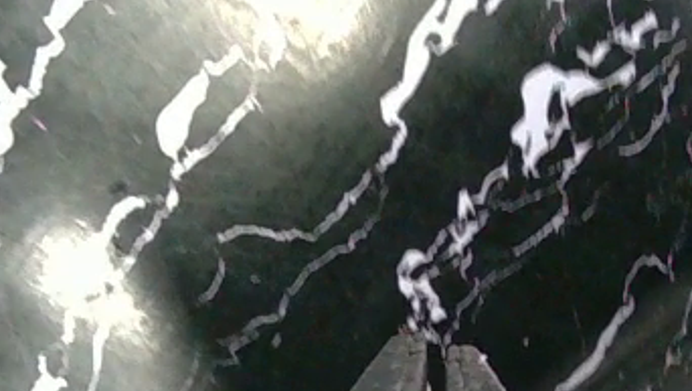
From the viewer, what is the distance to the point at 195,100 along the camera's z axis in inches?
11.01

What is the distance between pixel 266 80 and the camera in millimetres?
285

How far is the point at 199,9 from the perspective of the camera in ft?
0.894

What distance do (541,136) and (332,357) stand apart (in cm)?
11.2

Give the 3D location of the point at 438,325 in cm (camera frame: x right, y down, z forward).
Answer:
(3.6, 5.0, 33.1)

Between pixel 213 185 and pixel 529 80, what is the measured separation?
0.118 meters

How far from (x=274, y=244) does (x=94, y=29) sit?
3.46 inches

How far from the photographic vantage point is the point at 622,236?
13.69 inches

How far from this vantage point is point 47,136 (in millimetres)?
269

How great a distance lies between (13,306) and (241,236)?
0.239ft

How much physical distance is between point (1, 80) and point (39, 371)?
9.2 centimetres

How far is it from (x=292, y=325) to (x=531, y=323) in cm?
9.9

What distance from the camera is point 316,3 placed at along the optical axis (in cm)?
28.3

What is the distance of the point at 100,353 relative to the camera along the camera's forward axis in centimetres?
29.3

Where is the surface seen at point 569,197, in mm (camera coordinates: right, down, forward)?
(88, 1, 334)

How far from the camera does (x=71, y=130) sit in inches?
10.67

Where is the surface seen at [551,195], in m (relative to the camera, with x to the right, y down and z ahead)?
(0.080, 0.000, 0.331)

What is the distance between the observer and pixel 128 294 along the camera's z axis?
0.290 metres
